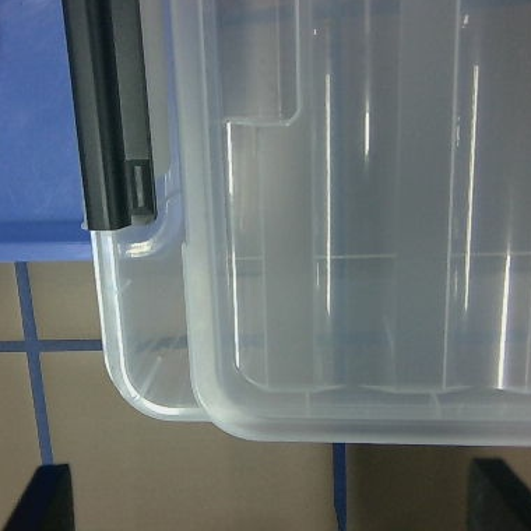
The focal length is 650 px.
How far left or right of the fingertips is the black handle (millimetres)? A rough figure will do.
57 millimeters to the left

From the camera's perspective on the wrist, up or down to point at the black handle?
up

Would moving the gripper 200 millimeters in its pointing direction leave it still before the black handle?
nope

